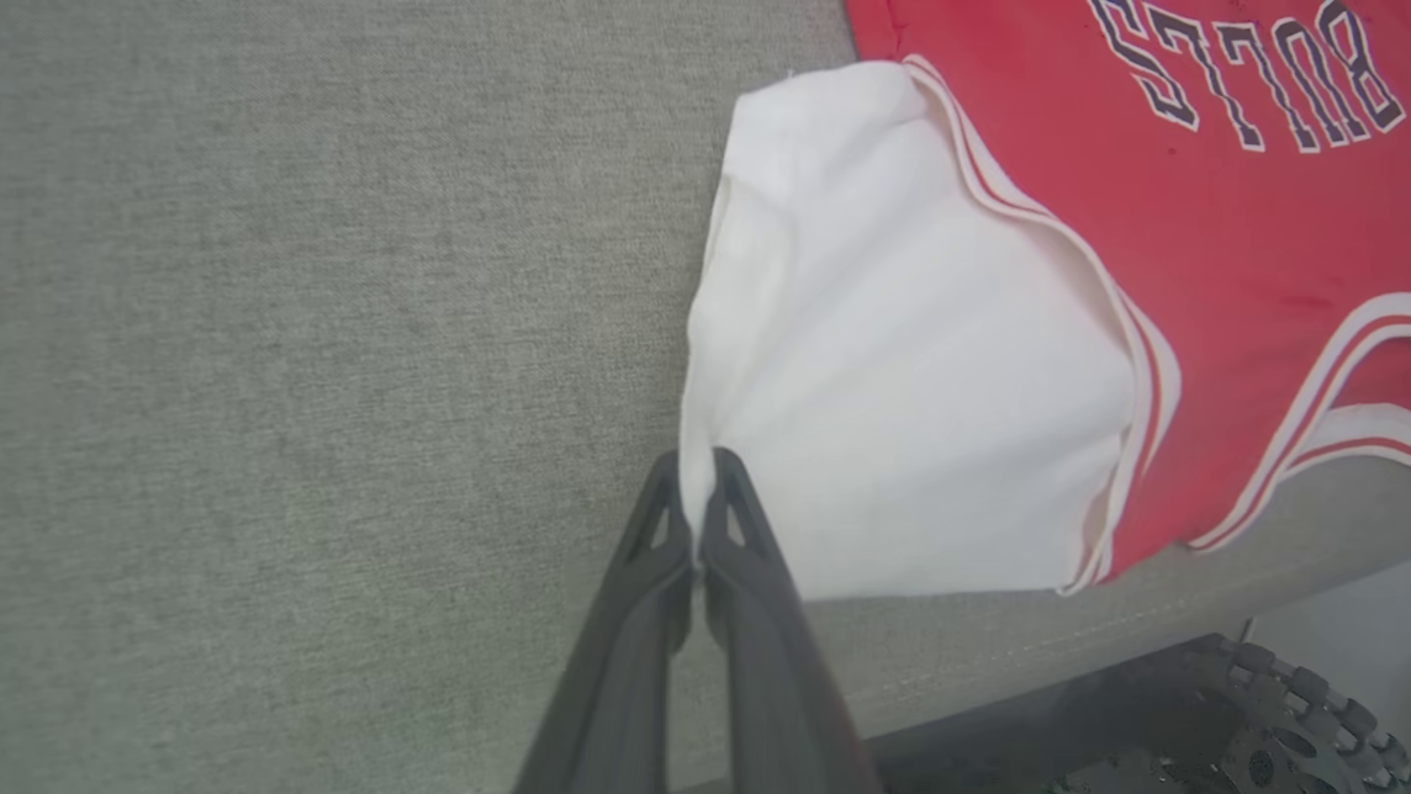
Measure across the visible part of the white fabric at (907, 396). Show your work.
Actual size ~ 15.1 cm
Edges: (897, 593), (923, 94)
Size in pixels = sqrt((923 - 897)**2 + (593 - 94)**2) = 500 px
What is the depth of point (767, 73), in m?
0.179
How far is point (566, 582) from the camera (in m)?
0.153
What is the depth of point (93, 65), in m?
0.142
